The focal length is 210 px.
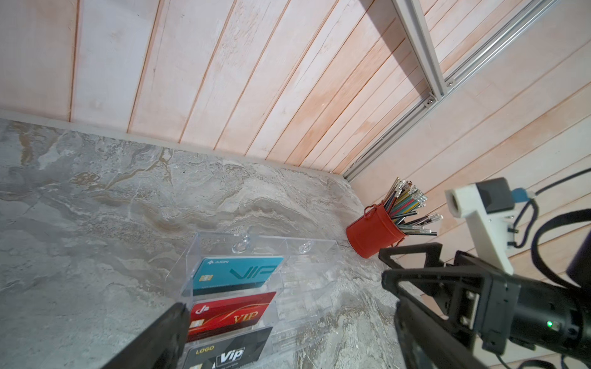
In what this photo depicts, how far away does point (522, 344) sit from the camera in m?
0.20

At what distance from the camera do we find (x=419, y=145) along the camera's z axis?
2.338ft

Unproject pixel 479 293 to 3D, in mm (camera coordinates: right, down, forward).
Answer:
(149, 83, 172)

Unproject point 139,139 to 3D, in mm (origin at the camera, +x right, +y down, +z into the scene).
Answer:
(-242, -65, 320)

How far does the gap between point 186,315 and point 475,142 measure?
31.31 inches

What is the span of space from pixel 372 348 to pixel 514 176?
1.857 feet

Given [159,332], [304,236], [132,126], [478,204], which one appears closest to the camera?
[159,332]

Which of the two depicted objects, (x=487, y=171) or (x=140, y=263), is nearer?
(x=140, y=263)

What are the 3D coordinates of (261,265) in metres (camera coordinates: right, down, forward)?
(-0.035, 0.077, 0.210)

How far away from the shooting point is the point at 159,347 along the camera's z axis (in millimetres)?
70

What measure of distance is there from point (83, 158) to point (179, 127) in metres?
0.15

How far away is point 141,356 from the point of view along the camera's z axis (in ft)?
0.20

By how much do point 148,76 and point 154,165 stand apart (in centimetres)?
11.8

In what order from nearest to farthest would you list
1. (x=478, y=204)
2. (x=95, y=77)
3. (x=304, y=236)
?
(x=478, y=204) < (x=95, y=77) < (x=304, y=236)

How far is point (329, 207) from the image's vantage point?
1.877 feet

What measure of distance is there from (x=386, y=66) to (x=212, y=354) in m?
0.60

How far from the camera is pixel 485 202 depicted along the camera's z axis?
21.6cm

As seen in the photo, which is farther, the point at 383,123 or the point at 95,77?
the point at 383,123

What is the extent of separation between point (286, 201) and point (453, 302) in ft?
1.06

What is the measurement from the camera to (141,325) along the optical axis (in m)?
0.19

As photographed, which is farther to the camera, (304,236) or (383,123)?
(383,123)

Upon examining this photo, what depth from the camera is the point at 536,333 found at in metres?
0.19

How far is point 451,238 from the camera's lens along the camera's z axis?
0.65 meters
